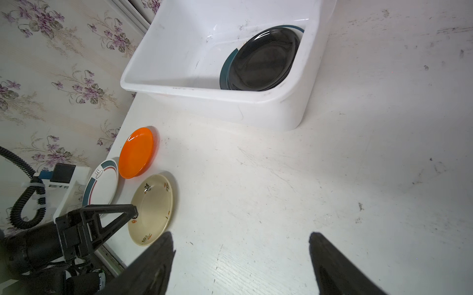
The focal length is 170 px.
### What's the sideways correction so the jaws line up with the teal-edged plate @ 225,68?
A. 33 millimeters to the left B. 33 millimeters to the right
A

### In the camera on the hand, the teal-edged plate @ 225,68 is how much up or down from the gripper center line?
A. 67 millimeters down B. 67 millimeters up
B

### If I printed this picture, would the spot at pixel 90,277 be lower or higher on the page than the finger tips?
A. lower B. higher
A

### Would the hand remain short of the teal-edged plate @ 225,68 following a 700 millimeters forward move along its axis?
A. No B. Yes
A

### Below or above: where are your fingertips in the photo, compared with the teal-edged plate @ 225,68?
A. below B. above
A

